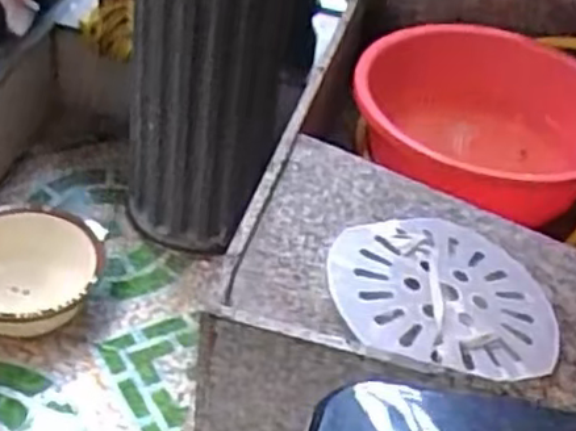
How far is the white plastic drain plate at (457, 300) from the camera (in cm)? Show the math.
Edge pixels: (325, 264), (559, 325)
Physical span: about 24.4 cm
Apparent span = sqrt((559 - 325)^2 + (325 - 264)^2) = 242 px
Focal length: about 860 px
Depth = focal length * physical span / apparent span = 860 * 24.4 / 242 = 86.7 cm
